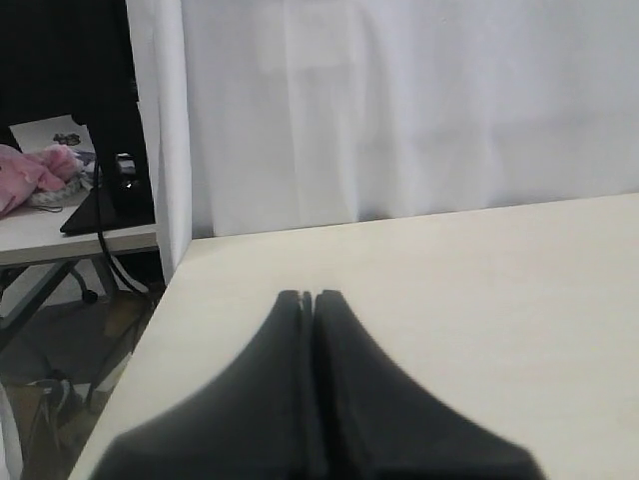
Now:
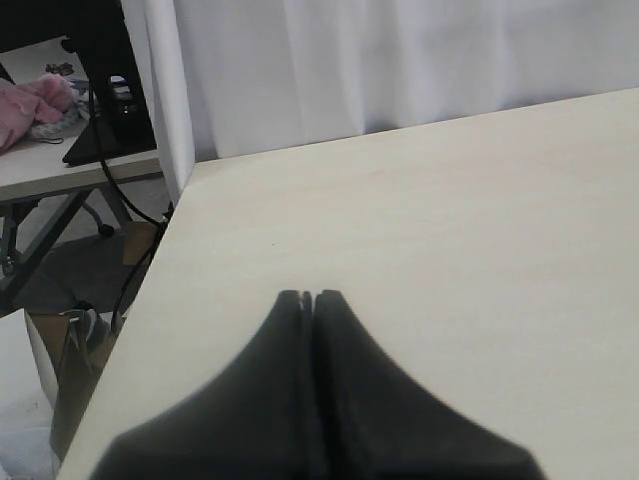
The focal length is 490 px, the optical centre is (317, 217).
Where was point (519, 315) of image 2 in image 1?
[507, 419]
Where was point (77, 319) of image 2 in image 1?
[50, 390]
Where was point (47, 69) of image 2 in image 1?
[55, 138]
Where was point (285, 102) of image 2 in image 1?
[283, 187]
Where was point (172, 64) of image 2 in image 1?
[179, 147]
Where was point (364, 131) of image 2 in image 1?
[358, 219]
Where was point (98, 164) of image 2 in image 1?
[95, 235]
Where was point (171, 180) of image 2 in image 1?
[166, 254]
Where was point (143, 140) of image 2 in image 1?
[142, 214]
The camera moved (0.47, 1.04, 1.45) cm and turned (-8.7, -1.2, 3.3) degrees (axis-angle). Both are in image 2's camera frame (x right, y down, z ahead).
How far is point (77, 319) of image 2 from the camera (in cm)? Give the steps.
In image 1: (50, 390)
Lens distortion: small
Corrected for the turn = (50, 390) rotated by (8.7, 1.2, -3.3) degrees = (82, 322)
Parallax in x = 82 - 77 = 5 px, too small to triangulate
Depth: about 109.2 cm
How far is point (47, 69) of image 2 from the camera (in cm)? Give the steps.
In image 1: (55, 138)
Lens distortion: small
Corrected for the turn = (55, 138) rotated by (8.7, 1.2, -3.3) degrees = (53, 76)
Parallax in y = 76 - 69 = 7 px, too small to triangulate
Depth: about 116.0 cm
